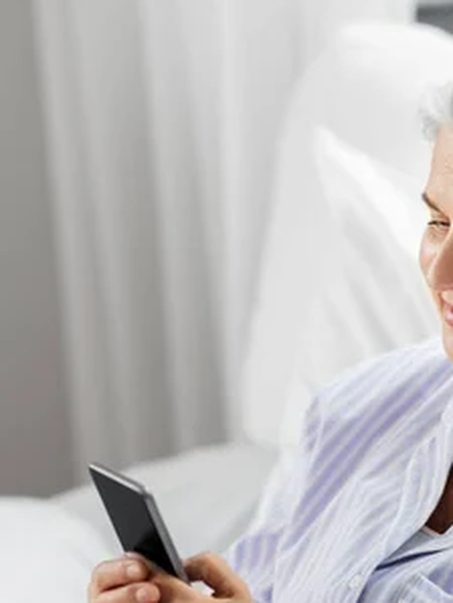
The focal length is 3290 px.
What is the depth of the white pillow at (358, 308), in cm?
259.9
